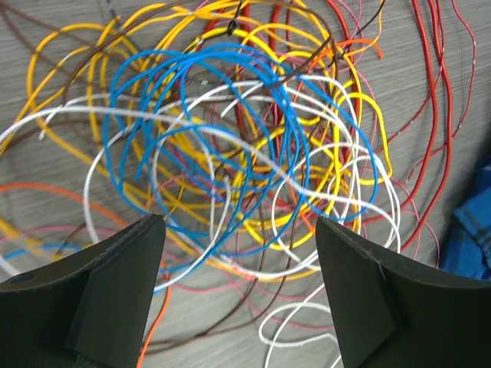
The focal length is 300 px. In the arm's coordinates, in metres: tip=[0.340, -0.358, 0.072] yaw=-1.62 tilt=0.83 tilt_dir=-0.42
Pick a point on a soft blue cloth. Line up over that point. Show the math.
Soft blue cloth: pixel (466, 257)
Going straight down, the gripper lands at: (218, 209)
Gap right in the picture ≈ 0.231 m
Gap up in the picture ≈ -0.061 m
Picture right, in the arm's axes = (cos(yaw), sin(yaw)) = (cos(-1.62), sin(-1.62)) = (-0.049, -0.999)
Picture up, in the arm's axes = (-sin(yaw), cos(yaw)) = (0.999, -0.049)
Move = gap right · picture right + gap up · picture up = 0.231 · (-0.049, -0.999) + (-0.061) · (0.999, -0.049) = (-0.072, -0.228) m
New position = tip + move = (0.340, -0.358) + (-0.072, -0.228) = (0.268, -0.586) m
Distance to move = √((-0.072)² + (-0.228)²) = 0.239 m
Lined up already (within 0.02 m)? 0.239 ≥ 0.02, so no
